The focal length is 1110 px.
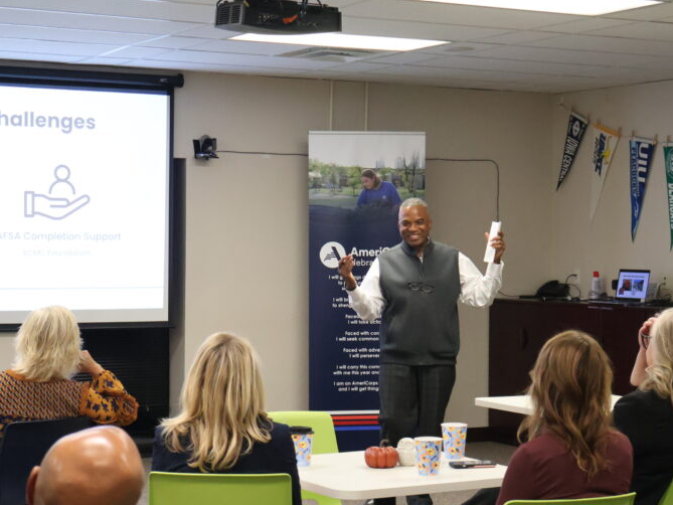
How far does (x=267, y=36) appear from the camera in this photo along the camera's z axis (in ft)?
20.6

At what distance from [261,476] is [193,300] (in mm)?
4882

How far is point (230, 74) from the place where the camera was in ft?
26.1

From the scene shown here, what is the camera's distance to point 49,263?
7497 mm

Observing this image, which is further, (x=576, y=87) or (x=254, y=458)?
(x=576, y=87)

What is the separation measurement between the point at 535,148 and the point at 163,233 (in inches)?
125

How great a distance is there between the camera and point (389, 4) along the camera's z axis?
5.36 m

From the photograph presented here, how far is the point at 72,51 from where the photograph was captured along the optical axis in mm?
6882

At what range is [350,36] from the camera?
640cm

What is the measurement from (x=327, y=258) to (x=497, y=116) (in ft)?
6.46

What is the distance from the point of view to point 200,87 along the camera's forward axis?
786cm

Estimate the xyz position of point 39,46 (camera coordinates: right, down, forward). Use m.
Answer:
(-1.80, -1.25, 6.70)

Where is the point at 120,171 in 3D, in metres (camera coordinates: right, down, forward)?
(-1.50, -0.56, 7.67)

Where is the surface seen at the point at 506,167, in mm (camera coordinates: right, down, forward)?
(1364, -682, 8906)

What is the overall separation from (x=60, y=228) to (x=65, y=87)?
3.15ft

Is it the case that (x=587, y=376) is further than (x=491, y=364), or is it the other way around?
(x=491, y=364)

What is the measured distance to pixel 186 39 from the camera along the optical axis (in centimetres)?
636

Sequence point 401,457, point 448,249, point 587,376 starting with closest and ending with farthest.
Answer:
point 587,376 < point 401,457 < point 448,249

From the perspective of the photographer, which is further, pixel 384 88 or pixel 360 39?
pixel 384 88

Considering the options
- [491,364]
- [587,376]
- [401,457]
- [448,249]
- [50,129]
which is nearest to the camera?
[587,376]

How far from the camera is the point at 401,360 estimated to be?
5659mm

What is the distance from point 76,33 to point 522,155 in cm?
408

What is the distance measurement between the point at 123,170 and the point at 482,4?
3252 millimetres
